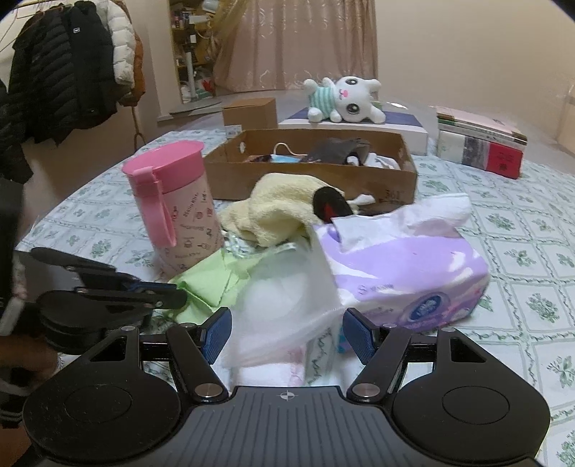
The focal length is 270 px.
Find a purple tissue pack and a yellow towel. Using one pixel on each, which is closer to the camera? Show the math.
Purple tissue pack: pixel (406, 273), depth ~ 17.1 cm
Yellow towel: pixel (277, 208), depth ~ 27.5 cm
Compare the depths: 17.1 < 27.5
Answer: purple tissue pack
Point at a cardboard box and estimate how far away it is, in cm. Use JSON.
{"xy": [395, 180], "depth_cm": 32.5}
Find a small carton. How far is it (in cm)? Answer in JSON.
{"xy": [250, 111], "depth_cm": 64.7}
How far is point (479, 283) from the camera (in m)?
0.17
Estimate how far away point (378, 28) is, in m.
0.96
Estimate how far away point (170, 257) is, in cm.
27.1
